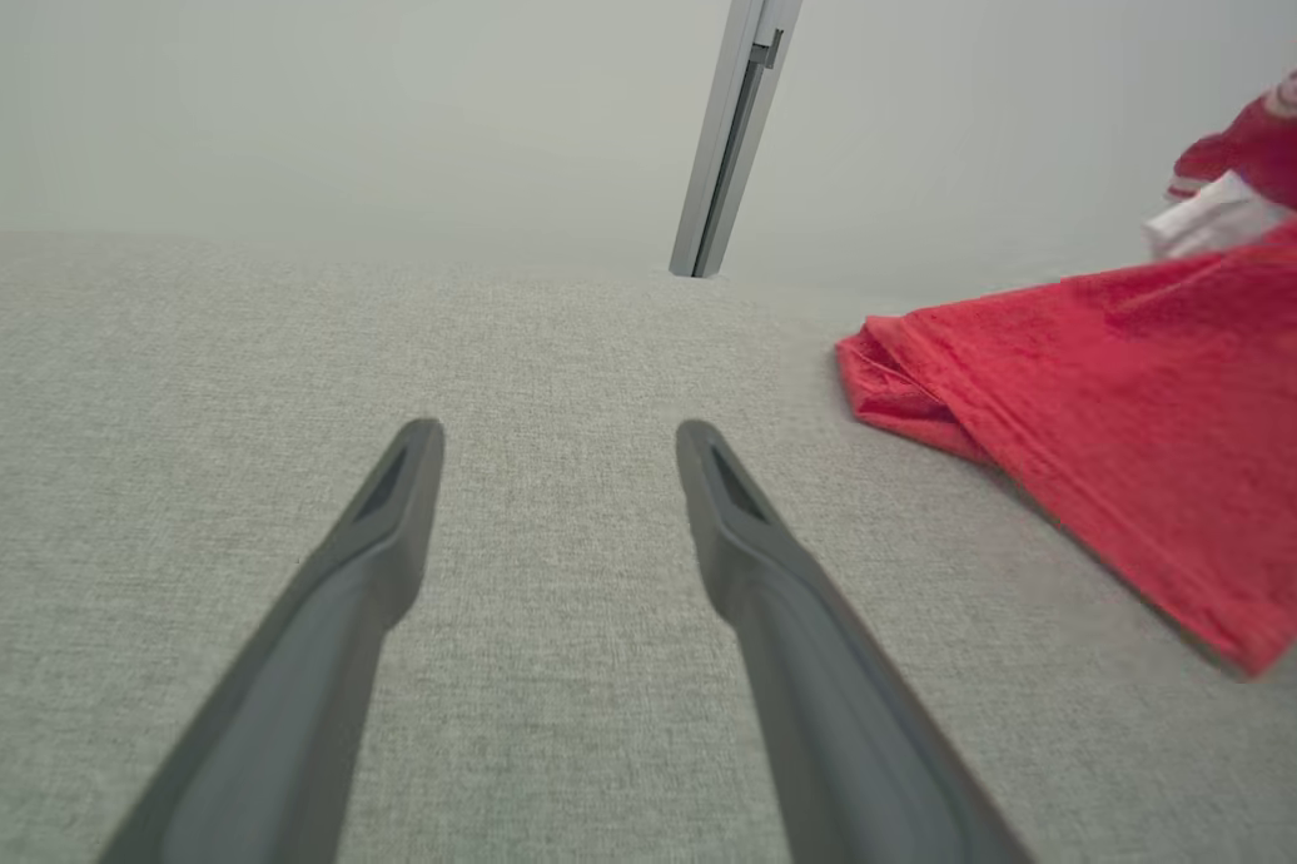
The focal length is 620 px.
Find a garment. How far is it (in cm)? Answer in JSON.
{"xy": [983, 373], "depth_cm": 27.5}
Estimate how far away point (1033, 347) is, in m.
0.272
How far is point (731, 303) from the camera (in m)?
0.386
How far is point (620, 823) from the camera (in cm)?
14.7
